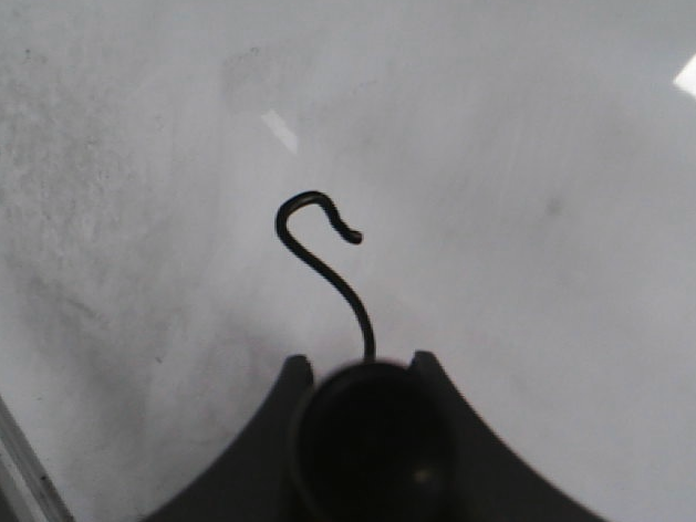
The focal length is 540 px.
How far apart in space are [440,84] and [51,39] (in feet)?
0.544

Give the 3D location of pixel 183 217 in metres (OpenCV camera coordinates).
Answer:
(-0.061, -0.016, 0.202)

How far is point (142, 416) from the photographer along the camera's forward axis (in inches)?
8.02

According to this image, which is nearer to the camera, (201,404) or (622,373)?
(622,373)

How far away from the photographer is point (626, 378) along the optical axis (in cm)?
15.2

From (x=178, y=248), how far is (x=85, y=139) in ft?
0.205

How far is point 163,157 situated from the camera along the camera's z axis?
8.11 inches

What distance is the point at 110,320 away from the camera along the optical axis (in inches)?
8.28

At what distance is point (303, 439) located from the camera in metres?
0.086

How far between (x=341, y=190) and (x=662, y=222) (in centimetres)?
9.6

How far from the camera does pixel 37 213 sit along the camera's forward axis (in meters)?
0.224

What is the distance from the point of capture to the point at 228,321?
0.194 m

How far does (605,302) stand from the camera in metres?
0.155

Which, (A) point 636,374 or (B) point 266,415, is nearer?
(B) point 266,415

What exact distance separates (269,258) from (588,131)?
109 mm

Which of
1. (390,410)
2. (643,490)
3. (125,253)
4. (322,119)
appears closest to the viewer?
(390,410)

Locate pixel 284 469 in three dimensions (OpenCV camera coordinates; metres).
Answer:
(-0.009, 0.028, 0.075)

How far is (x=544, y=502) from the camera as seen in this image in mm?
70

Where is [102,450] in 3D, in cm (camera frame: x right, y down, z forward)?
(-9.2, 7.1, 20.9)

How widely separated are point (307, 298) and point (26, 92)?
6.05 inches

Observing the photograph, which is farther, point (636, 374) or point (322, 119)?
point (322, 119)

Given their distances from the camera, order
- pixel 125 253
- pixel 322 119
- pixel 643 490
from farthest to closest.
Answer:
1. pixel 125 253
2. pixel 322 119
3. pixel 643 490

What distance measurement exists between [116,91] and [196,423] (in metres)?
0.131
